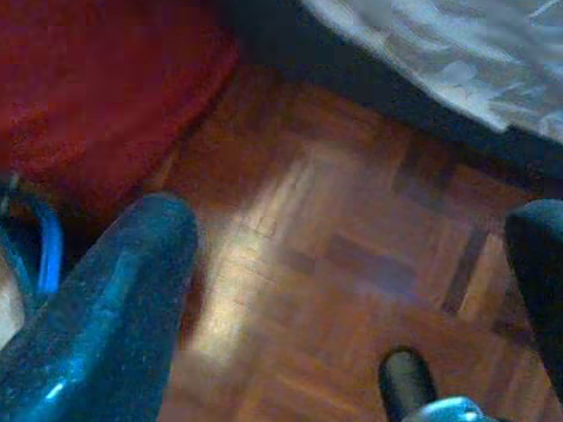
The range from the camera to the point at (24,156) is 52.7 centimetres.
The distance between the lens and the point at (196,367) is 68.9 centimetres.
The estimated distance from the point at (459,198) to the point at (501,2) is 36.1 centimetres.
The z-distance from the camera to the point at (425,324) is 64.6 centimetres.
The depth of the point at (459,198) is 65.2 centimetres.
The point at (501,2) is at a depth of 32.8 centimetres.
